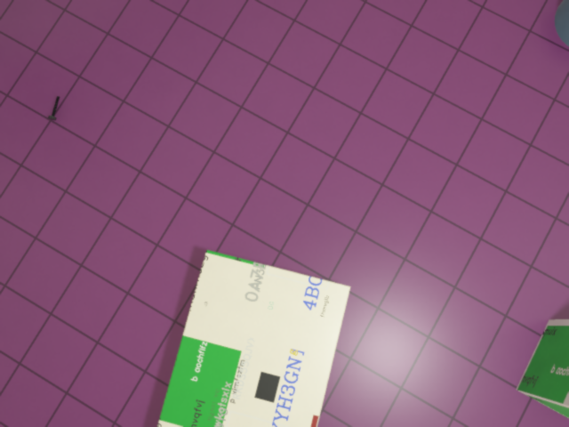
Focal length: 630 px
**what depth is the surface at 169,391 at
Use metres.**
Approx. 0.500 meters

**Report the depth value at the surface at 40,412. Use metres.**
Approx. 0.541 meters

**Tell me the distance from the viewpoint to the surface at 114,94. Use metres.**
Approx. 0.588 meters

